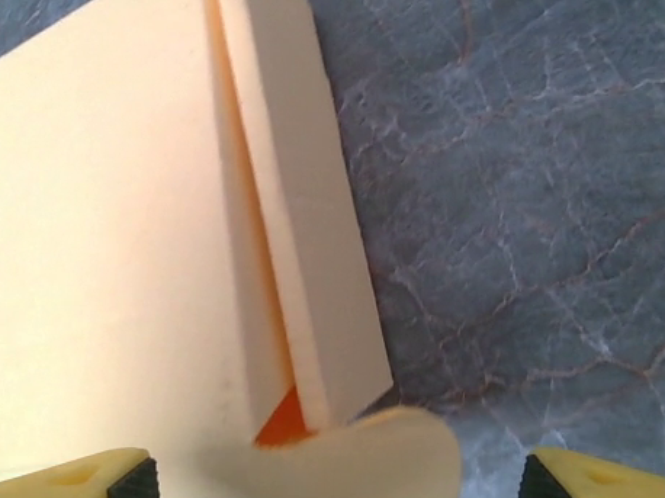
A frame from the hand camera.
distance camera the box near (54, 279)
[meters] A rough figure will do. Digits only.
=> 0.13
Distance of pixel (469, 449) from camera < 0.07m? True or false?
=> false
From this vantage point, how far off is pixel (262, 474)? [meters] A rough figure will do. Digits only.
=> 0.10
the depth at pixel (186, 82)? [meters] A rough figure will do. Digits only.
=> 0.11
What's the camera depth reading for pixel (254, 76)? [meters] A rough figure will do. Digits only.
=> 0.11
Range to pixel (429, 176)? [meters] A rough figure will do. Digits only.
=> 0.14
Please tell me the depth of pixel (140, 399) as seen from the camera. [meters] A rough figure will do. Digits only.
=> 0.11
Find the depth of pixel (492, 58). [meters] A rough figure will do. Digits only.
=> 0.13
